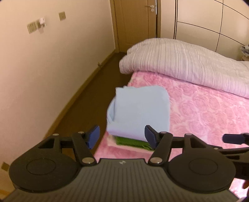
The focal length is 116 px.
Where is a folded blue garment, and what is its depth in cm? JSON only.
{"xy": [140, 111], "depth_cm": 41.3}
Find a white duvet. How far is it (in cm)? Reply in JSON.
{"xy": [186, 65], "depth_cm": 70.7}
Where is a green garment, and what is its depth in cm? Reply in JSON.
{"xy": [132, 142], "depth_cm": 39.1}
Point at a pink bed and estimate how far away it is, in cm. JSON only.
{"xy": [202, 115], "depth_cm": 54.9}
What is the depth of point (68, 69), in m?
1.257
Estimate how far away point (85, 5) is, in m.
1.126
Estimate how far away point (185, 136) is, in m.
0.088
